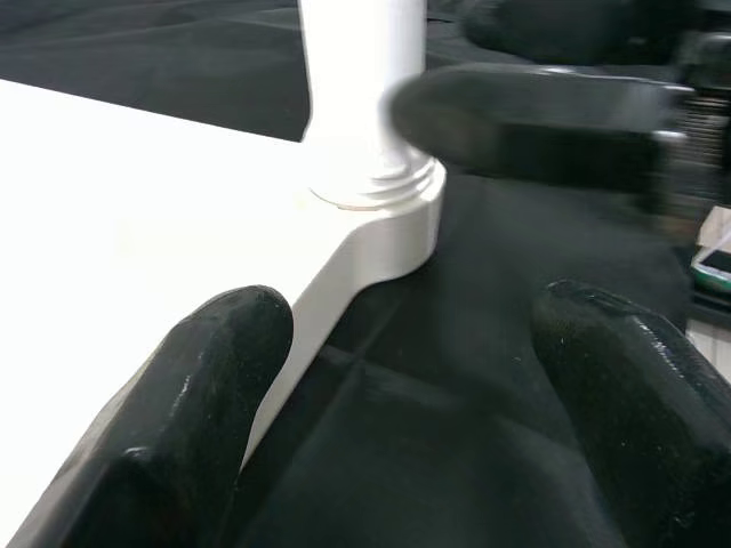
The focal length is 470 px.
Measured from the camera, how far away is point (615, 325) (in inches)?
2.85

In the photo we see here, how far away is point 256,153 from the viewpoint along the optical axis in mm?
188

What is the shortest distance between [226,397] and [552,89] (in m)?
0.09

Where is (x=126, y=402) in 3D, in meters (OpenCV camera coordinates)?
(-0.032, 0.017, 0.060)

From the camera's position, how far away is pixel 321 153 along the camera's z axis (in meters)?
0.17

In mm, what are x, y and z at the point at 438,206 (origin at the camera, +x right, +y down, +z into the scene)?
(27, -27, 182)

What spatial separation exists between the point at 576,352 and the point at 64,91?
1.135 ft

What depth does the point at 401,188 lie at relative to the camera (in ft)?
0.56

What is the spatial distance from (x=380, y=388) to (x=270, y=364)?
0.278 feet

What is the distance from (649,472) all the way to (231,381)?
61mm

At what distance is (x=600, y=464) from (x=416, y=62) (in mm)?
128

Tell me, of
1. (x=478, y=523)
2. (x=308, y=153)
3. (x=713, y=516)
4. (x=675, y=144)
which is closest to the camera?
(x=713, y=516)

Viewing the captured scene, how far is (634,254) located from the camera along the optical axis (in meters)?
0.21

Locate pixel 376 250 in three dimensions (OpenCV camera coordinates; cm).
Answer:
(0.3, -0.9, 17.7)

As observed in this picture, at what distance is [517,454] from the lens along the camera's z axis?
150mm

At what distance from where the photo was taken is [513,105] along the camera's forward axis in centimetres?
10.1

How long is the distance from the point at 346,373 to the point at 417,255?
5.8cm

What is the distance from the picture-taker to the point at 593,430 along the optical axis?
76mm

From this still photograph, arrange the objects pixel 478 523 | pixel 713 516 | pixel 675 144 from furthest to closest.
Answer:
pixel 478 523 > pixel 675 144 > pixel 713 516

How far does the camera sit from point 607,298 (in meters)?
0.08

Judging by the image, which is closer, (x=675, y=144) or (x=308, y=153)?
(x=675, y=144)

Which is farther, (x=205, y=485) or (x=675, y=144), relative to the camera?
(x=675, y=144)

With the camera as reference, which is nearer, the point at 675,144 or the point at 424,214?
the point at 675,144
